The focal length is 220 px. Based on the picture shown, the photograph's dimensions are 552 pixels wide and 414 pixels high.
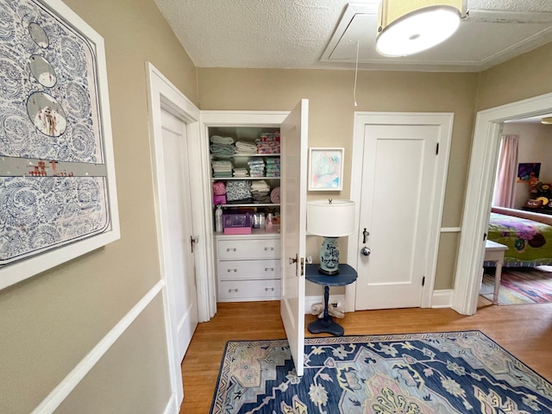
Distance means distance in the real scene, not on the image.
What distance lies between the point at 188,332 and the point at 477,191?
9.58ft

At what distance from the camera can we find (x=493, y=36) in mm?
1519

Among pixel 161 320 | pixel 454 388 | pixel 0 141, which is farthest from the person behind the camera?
pixel 454 388

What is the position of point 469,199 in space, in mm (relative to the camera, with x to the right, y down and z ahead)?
(1884, -71, 2148)

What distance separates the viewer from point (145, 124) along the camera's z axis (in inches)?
42.1

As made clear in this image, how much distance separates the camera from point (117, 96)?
876 mm

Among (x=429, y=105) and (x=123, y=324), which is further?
(x=429, y=105)

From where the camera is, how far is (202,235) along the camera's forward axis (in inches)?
81.2

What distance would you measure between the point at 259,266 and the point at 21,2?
7.38ft

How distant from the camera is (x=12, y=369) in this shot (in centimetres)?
52

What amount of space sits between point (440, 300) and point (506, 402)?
104 cm

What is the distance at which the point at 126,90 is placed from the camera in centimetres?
93

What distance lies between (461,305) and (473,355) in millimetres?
634

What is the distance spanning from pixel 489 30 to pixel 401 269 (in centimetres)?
201

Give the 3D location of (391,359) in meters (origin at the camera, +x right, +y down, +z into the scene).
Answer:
(0.91, 1.20, 1.74)

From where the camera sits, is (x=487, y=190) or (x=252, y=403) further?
(x=487, y=190)

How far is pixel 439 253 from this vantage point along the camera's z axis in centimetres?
230

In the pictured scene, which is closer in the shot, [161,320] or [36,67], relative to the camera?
[36,67]

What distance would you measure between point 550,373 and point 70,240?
2970 millimetres

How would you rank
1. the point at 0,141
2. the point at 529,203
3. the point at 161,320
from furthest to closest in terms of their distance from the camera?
the point at 529,203 → the point at 161,320 → the point at 0,141

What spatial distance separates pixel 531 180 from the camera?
17.0 feet

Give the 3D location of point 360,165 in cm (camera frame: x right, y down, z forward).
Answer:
(81, -40, 210)

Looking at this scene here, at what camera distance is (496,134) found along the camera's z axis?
1980 millimetres
